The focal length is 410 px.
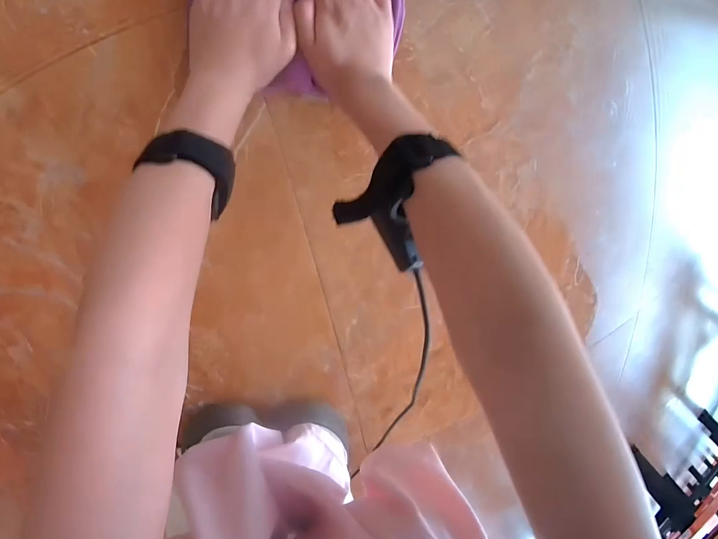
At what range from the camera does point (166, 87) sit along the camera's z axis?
283 millimetres

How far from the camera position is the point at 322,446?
1.361 ft

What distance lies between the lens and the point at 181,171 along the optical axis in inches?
7.32

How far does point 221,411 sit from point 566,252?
502 mm

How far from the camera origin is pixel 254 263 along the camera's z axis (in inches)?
14.51

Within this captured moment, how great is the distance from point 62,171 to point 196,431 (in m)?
0.326

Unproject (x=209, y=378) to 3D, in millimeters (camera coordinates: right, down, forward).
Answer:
(-157, 117, 404)

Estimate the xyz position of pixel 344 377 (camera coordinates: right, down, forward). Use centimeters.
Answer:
(-1.5, 12.7, 47.2)

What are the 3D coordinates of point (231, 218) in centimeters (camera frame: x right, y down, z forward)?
(-11.1, -4.5, 34.5)

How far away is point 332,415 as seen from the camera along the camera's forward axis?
18.77 inches

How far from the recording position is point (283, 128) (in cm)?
33.2

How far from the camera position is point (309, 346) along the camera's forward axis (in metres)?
0.429

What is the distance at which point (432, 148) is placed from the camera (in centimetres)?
23.6

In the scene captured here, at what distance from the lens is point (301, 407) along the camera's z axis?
46.2 centimetres
